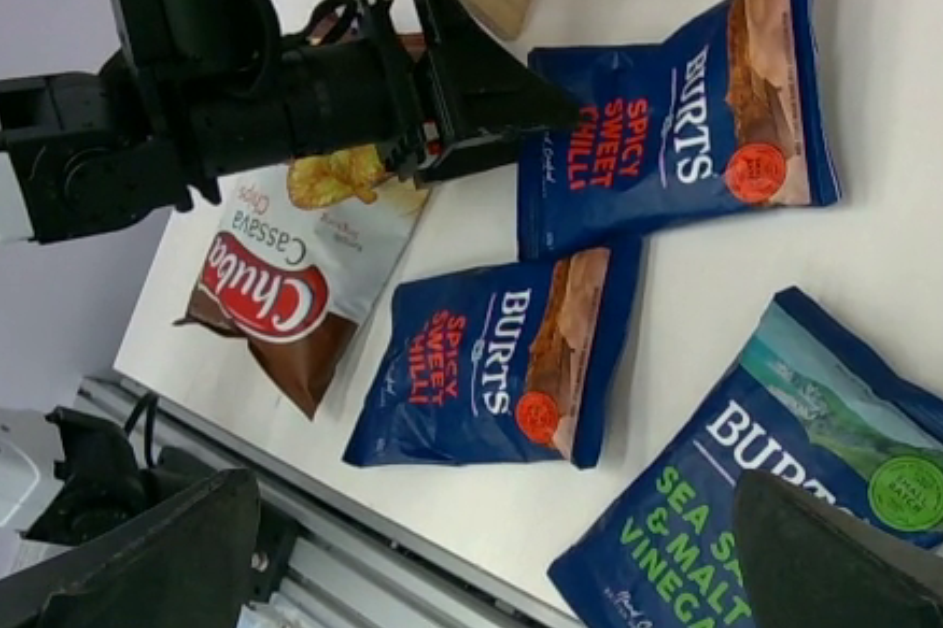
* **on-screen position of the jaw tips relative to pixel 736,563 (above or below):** above
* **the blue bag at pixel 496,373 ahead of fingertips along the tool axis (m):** 0.23
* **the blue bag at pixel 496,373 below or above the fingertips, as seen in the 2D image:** above
